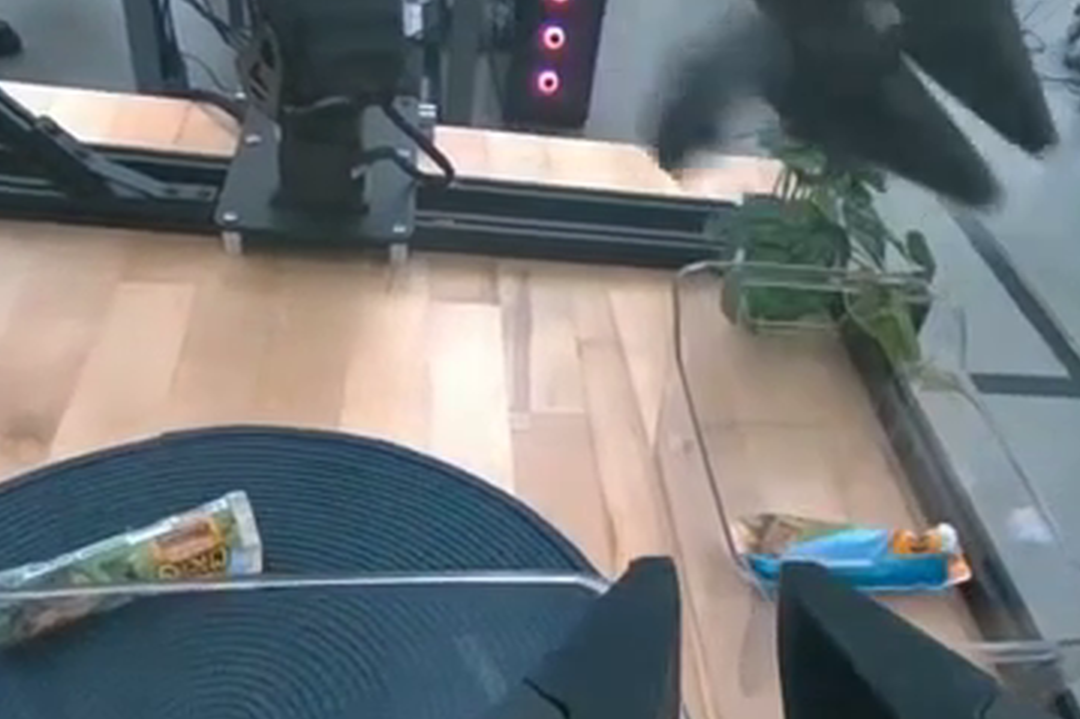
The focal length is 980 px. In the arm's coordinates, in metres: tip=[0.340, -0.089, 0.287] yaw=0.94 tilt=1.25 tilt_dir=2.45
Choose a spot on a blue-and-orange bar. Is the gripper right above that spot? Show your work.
Blue-and-orange bar: at (852, 549)
Spot straight below the gripper: below the image
Error right in the image ≈ 0.150 m
Error up in the image ≈ 0.295 m
Image right, in the arm's axes = (cos(yaw), sin(yaw)) = (cos(0.94), sin(0.94)) = (0.590, 0.808)
Image up, in the arm's axes = (-sin(yaw), cos(yaw)) = (-0.808, 0.590)
Move = error right × image right + error up × image up = 0.150 × (0.590, 0.808) + 0.295 × (-0.808, 0.590) = (-0.150, 0.295) m
Target = tip + move = (0.340, -0.089) + (-0.150, 0.295) = (0.190, 0.206) m
Length of the move = √((-0.150)² + 0.295²) = 0.331 m
Lined up (within 0.02 m)? 0.331 ≥ 0.02, so no
